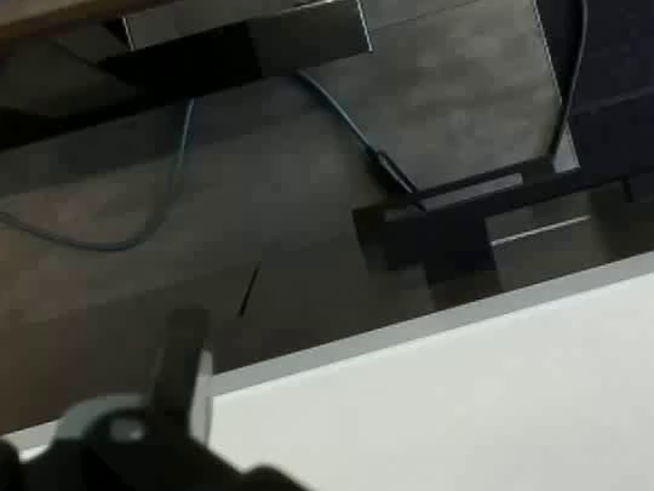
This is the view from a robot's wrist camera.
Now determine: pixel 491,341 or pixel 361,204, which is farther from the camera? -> Pixel 361,204
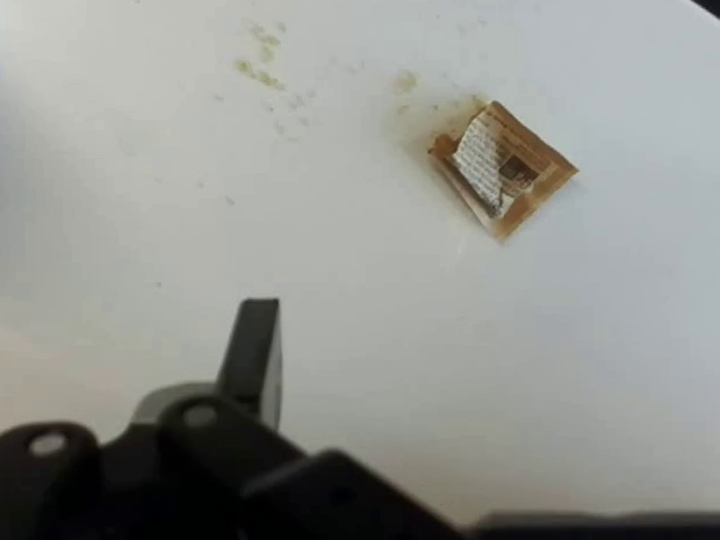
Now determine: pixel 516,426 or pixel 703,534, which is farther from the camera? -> Pixel 516,426
